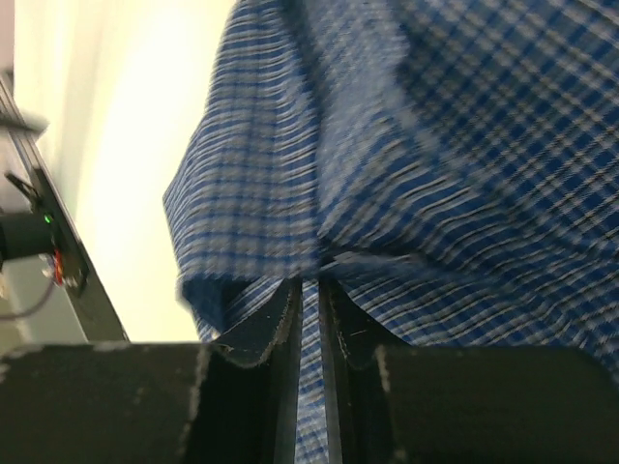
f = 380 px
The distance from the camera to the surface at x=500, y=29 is 13 cm.
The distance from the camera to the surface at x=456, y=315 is 14 cm.
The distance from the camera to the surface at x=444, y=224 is 13 cm.
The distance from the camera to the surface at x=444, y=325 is 14 cm.
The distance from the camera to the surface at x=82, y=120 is 42 cm.
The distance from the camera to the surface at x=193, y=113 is 28 cm.
